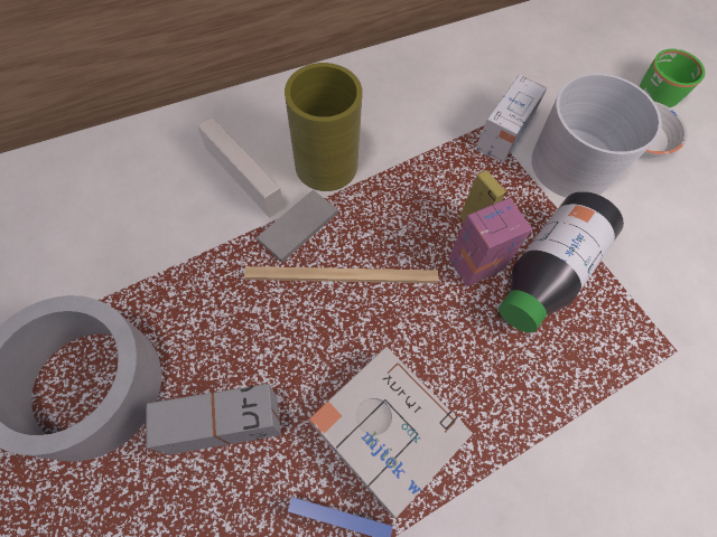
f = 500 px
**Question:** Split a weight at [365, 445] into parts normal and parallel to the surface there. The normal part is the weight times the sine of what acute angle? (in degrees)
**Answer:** around 90 deg

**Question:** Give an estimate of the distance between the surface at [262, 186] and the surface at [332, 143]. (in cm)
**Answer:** around 6 centimeters

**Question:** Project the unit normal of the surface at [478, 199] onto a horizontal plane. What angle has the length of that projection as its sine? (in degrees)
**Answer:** around 90 deg

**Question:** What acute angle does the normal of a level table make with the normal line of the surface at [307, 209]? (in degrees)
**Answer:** around 0 deg

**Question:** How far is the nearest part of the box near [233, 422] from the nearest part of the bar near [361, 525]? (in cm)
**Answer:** around 4 centimeters

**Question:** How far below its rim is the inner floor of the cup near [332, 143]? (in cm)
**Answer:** around 8 centimeters

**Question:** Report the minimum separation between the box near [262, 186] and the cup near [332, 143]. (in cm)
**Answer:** around 3 centimeters

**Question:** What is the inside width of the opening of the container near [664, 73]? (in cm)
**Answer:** around 4 centimeters

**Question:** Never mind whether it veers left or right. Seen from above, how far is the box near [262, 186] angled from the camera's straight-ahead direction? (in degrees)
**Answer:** around 45 deg

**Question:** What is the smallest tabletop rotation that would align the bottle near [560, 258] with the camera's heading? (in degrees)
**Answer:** around 35 deg

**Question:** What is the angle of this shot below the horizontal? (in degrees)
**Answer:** around 65 deg

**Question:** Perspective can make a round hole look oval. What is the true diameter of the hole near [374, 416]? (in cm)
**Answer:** around 2 centimeters

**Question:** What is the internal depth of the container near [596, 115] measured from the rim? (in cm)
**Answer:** around 6 centimeters

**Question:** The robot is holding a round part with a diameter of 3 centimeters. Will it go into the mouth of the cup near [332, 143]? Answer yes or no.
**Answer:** yes

